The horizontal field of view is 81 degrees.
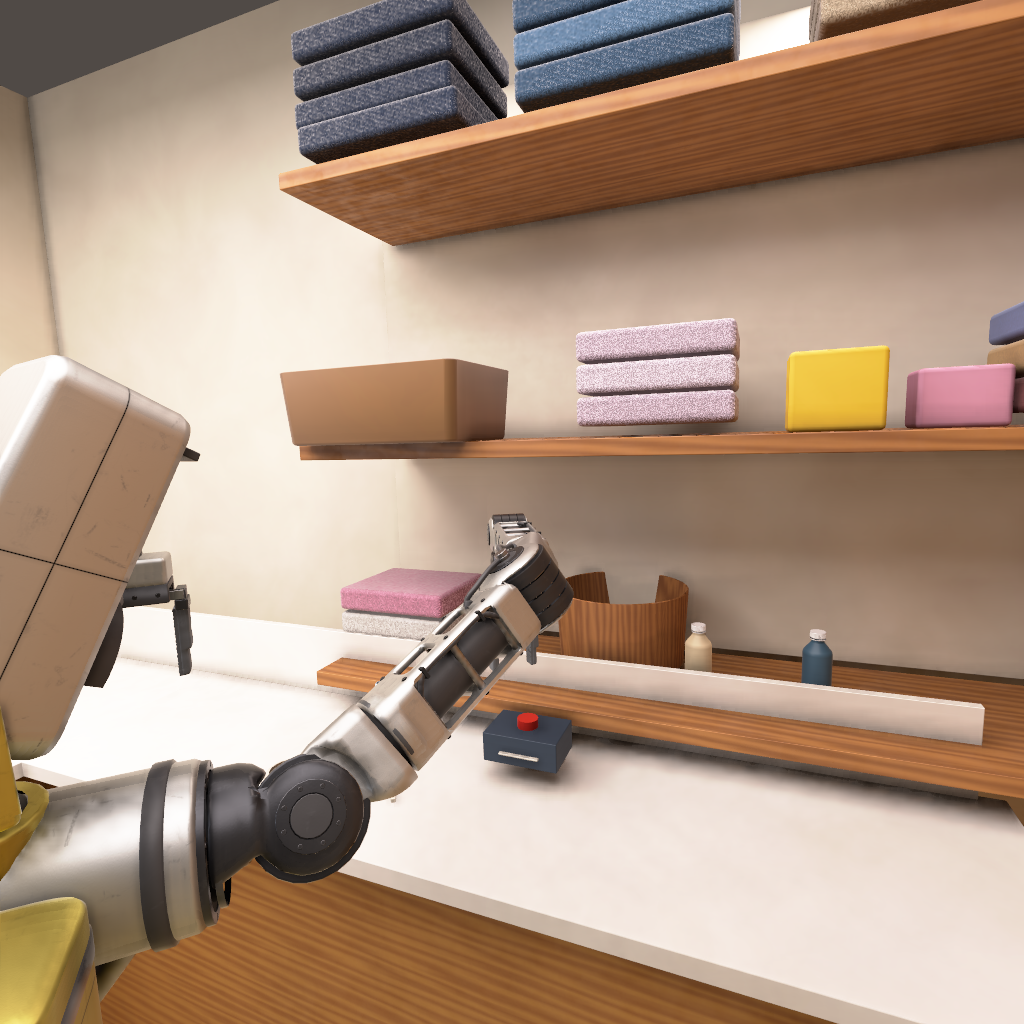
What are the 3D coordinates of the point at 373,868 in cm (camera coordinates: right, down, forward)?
(-19.1, 49.2, 82.1)

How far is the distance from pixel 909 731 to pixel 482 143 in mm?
1173

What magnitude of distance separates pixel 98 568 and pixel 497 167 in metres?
0.979

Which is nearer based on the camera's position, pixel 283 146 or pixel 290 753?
pixel 290 753

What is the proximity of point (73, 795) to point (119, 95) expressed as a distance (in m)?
2.230

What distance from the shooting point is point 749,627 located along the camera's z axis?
130.3 cm

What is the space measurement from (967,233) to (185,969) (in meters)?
1.952

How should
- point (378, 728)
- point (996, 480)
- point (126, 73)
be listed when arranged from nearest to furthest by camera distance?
point (378, 728), point (996, 480), point (126, 73)

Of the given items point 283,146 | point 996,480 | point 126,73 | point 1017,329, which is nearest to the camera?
point 1017,329

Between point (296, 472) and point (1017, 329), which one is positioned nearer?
point (1017, 329)

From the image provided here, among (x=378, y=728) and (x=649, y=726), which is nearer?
(x=378, y=728)

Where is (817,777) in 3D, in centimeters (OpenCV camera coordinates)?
(50.7, 44.1, 99.0)

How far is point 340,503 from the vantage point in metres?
1.722

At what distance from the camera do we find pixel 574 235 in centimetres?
133.3

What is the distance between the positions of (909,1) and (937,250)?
452mm

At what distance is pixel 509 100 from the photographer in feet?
4.551

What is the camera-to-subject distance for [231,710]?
4.274 feet

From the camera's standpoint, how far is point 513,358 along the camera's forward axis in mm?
1425

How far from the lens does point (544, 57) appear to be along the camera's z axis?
954 mm

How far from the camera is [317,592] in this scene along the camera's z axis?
5.898ft

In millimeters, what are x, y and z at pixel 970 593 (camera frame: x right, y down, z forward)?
(879, 156, 1142)

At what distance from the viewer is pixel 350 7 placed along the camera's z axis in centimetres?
150.6

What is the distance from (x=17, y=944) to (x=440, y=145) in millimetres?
1112
